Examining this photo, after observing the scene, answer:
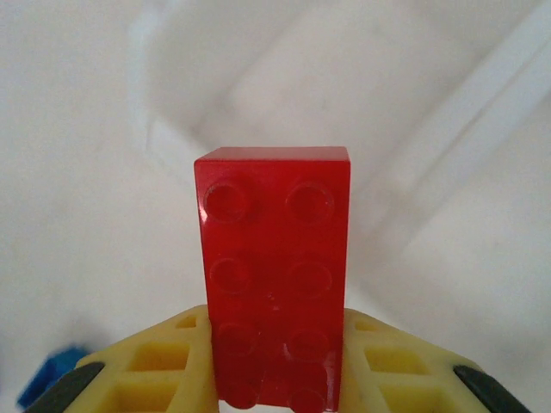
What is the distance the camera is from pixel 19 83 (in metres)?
0.222

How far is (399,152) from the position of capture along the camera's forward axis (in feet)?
0.619

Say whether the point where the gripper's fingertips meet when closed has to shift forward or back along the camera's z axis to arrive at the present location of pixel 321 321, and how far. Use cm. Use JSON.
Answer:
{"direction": "back", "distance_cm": 2.2}

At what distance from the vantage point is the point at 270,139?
0.654ft

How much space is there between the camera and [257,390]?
7.7cm

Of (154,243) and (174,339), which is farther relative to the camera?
(154,243)

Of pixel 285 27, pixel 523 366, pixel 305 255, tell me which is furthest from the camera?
pixel 285 27

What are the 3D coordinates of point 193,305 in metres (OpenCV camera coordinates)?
(-0.047, 0.057, 0.196)

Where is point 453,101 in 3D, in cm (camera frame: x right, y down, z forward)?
(10.0, -5.8, 18.7)

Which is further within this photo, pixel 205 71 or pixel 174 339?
pixel 205 71

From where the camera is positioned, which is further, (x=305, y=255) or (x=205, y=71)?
(x=205, y=71)

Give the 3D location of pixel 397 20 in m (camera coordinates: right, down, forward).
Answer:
(0.072, -0.109, 0.196)

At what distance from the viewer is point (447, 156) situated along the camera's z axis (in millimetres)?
185

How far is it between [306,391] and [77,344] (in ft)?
0.607

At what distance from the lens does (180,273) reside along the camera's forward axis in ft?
0.652

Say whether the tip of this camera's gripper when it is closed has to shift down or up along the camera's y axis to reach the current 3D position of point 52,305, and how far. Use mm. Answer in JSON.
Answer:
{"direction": "down", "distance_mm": 27}

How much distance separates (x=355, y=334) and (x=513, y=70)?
184 mm

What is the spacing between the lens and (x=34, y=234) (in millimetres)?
212

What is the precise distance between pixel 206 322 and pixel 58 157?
0.625 feet

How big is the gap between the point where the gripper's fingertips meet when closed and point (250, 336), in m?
0.019

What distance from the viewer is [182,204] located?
0.202 m

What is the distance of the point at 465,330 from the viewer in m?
0.177

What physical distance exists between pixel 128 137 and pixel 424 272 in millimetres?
191

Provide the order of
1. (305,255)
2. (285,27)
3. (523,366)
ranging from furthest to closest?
(285,27), (523,366), (305,255)

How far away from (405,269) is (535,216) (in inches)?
2.89

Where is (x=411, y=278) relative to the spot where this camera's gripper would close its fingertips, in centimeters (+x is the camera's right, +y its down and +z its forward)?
(7.3, 0.5, 8.8)

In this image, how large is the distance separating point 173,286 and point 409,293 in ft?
0.437
